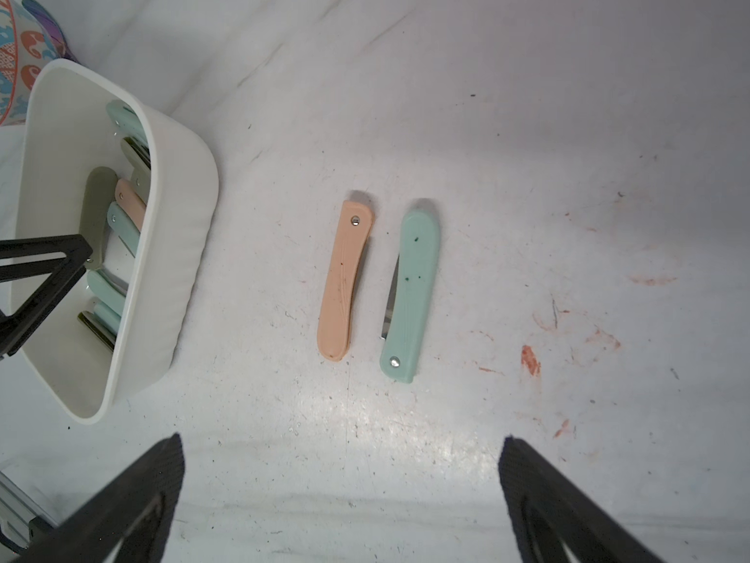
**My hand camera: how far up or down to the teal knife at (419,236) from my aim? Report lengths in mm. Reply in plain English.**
About 21 mm up.

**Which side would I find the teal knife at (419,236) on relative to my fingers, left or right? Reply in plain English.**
Right for the teal knife at (419,236).

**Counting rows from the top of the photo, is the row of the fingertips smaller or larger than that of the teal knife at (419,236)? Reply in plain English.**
The row number is larger for the fingertips.

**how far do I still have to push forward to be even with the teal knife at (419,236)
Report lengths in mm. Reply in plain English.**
About 113 mm along the axis.

